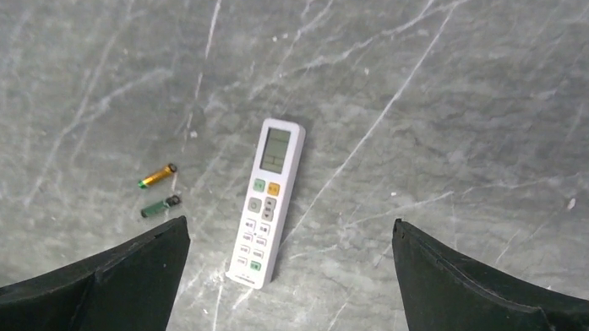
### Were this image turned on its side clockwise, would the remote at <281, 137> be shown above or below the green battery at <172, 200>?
below

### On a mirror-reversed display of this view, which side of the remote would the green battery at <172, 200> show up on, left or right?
right

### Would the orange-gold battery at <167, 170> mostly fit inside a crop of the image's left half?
yes

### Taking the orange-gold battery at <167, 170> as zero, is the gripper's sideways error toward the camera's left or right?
right

